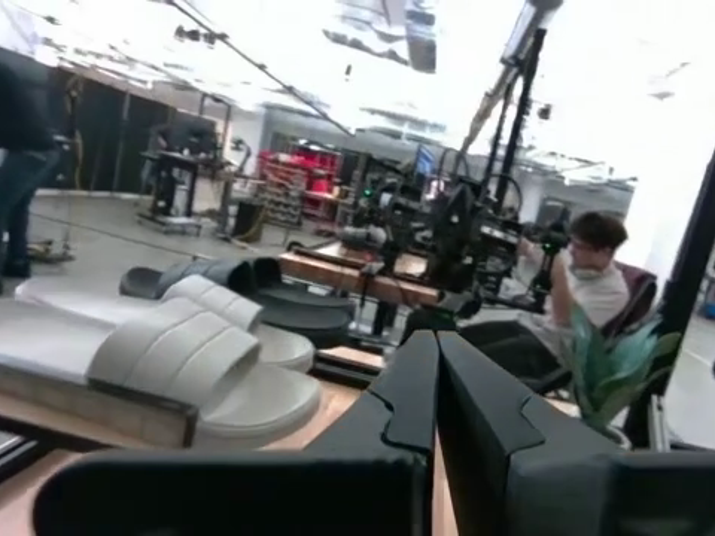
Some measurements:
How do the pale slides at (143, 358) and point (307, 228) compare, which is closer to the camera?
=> pale slides at (143, 358)
